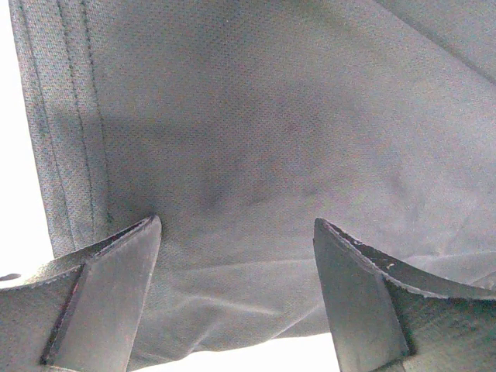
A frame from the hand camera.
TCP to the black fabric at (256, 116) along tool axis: 1.1 inches
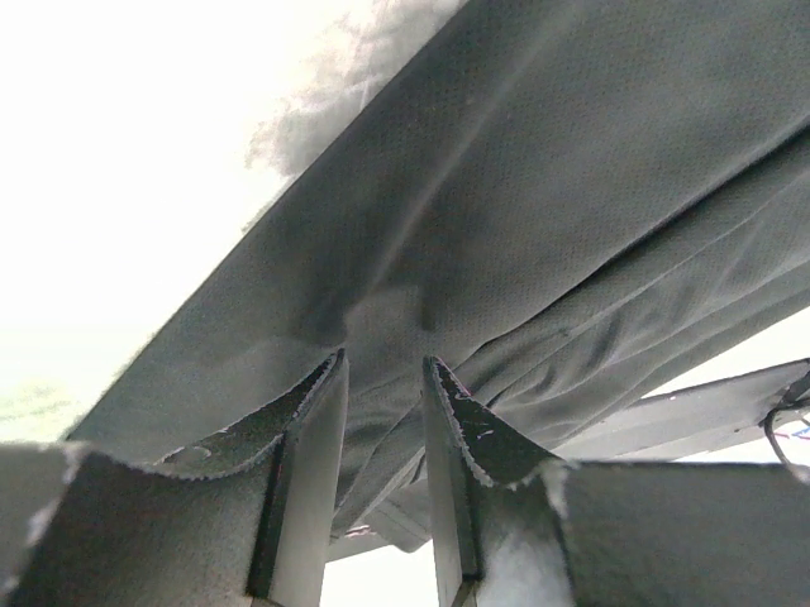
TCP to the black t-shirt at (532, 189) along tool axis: 0.9 inches
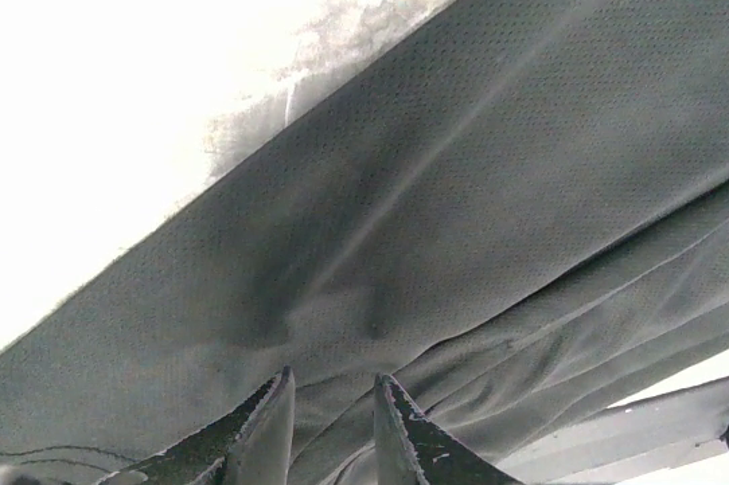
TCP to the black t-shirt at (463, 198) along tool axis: 1.4 inches
